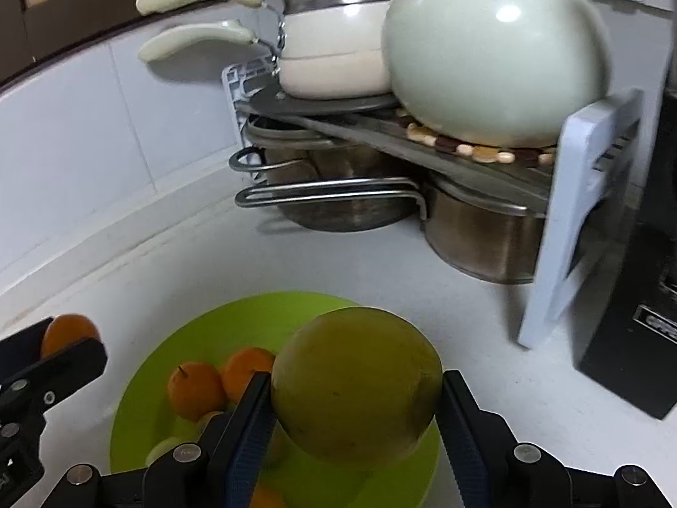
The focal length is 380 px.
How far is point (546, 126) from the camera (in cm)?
18.5
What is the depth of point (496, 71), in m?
0.169
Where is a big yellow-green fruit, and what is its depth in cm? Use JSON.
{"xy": [357, 389], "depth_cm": 9.1}
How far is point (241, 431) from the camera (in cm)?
8.2
